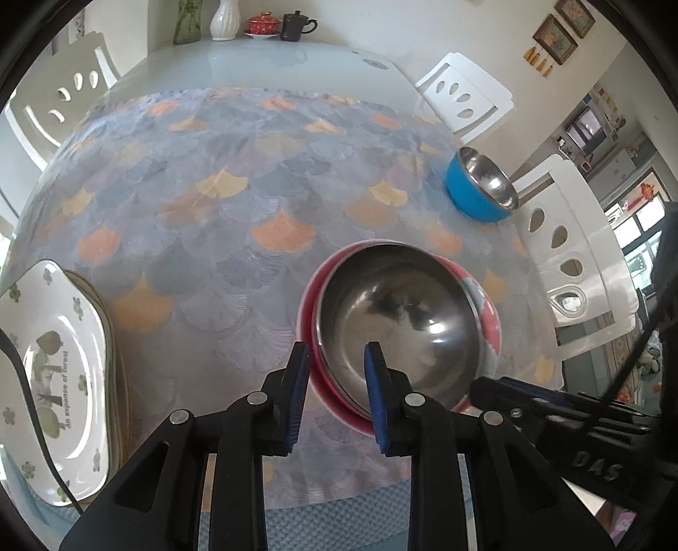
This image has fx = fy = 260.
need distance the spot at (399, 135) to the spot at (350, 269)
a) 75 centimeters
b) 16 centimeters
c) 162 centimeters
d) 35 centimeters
d
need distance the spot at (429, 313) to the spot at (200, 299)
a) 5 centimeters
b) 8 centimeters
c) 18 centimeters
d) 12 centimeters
c
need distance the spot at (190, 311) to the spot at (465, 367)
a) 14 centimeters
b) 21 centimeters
b
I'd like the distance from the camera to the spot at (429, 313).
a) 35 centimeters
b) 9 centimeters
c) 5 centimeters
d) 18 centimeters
d
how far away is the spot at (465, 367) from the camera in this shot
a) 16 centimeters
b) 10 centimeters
a
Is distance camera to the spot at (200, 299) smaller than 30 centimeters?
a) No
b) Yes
b
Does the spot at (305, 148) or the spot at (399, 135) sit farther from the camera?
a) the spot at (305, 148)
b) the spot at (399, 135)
b
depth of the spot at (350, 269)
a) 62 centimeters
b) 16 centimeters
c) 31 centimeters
b
